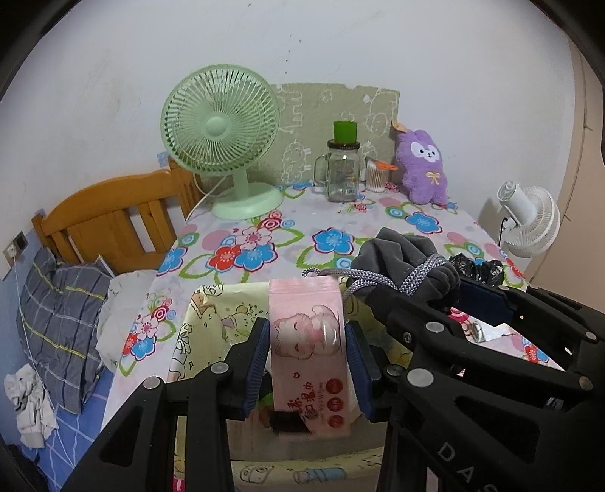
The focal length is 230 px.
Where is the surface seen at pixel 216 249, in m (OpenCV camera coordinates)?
(-0.162, -0.027, 0.407)

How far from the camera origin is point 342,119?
52.4 centimetres

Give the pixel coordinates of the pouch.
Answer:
[400,253]

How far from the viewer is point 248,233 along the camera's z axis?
44.1 centimetres

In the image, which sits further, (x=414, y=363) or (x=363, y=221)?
(x=363, y=221)

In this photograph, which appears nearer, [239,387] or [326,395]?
[239,387]

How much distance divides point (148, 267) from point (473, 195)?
1219 mm

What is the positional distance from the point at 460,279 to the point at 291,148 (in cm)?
57.4

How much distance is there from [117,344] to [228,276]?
0.293m

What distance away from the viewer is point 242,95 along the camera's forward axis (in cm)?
29.5

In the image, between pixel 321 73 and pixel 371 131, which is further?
pixel 371 131

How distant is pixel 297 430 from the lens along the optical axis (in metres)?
0.098

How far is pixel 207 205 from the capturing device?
1.801 ft

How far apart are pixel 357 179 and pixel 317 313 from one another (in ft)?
1.483

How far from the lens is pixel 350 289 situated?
0.119m

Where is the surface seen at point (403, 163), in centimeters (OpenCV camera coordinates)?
(25.8, -26.3, 52.9)

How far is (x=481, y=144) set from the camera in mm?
546

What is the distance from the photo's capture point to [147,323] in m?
0.277

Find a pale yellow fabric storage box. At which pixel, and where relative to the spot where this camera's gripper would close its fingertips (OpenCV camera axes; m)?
(212, 313), offset (-0.086, 0.011, 0.071)
